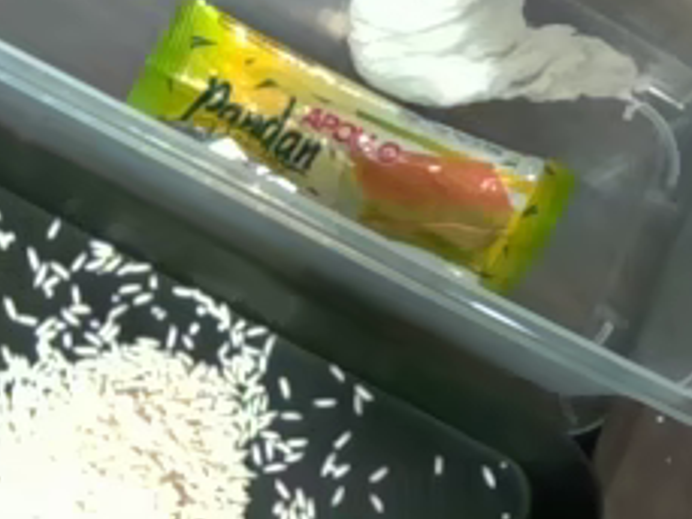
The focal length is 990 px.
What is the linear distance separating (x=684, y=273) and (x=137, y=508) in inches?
7.05

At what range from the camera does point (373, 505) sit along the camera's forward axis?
306mm

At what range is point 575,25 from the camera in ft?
1.068

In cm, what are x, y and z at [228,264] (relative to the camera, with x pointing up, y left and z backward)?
(-0.1, 3.4, -30.8)

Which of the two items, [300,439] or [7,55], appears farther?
[300,439]

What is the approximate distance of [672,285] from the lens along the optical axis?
0.978 ft

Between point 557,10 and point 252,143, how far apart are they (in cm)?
11.2

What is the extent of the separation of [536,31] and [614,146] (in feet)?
0.162

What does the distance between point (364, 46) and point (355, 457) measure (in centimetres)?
12.7

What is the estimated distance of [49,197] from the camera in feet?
1.023

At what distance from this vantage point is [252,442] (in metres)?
0.306

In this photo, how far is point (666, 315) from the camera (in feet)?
0.955

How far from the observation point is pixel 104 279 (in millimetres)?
312

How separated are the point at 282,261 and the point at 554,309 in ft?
0.299

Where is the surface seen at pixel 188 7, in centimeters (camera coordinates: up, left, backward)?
(7.6, 4.6, -30.5)

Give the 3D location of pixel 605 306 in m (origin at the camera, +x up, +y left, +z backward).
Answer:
(-0.016, -0.087, -0.320)

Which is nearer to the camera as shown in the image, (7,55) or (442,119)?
(7,55)

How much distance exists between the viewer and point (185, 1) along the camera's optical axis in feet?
0.999

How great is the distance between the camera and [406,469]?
309 mm

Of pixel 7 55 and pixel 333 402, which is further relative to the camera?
pixel 333 402

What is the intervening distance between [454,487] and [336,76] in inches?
5.26
